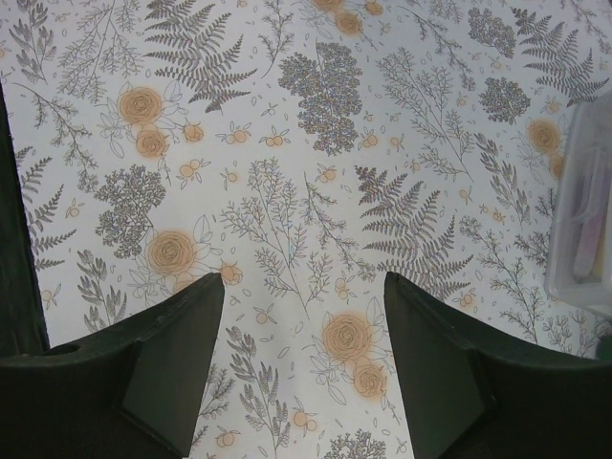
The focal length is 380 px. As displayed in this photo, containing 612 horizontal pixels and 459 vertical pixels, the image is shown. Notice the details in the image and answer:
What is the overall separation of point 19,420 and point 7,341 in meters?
0.322

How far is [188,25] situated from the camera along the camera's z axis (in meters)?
0.383

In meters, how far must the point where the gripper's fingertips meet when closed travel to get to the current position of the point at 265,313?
0.189

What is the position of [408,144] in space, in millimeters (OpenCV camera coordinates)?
(106, -92, 387)

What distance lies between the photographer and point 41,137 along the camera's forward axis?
1.102 feet

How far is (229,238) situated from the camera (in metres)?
0.339

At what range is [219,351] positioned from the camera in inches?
12.44

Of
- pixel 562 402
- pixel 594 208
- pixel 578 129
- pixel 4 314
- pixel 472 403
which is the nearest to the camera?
pixel 562 402

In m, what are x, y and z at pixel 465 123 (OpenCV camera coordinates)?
(0.171, -0.118, 0.403)

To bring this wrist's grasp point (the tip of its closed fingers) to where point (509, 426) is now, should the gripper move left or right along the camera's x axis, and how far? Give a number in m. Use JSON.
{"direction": "right", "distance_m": 0.034}

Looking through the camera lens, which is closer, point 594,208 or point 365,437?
point 365,437

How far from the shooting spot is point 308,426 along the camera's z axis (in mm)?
312

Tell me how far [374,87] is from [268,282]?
0.233 m

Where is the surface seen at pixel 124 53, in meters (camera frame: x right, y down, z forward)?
(-0.179, -0.178, 0.366)

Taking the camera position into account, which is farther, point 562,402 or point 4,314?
point 4,314

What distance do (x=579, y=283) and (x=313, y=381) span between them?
10.29 inches

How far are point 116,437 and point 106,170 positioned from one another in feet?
1.047

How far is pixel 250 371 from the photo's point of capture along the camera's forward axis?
1.036ft

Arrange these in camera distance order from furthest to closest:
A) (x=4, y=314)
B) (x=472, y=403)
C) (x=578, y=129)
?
(x=578, y=129) > (x=4, y=314) > (x=472, y=403)

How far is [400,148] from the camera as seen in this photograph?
384 millimetres

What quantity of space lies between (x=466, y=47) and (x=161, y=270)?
1.339 ft

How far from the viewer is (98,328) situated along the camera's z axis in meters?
0.307

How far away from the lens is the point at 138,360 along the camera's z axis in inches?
2.97

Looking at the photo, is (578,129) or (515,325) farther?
(578,129)

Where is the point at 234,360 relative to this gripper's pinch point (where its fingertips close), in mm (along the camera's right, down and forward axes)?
(-59, 87, 167)

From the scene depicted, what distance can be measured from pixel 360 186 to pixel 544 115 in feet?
0.785

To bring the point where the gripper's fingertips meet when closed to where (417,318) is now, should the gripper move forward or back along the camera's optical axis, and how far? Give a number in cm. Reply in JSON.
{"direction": "back", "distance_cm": 4.3}
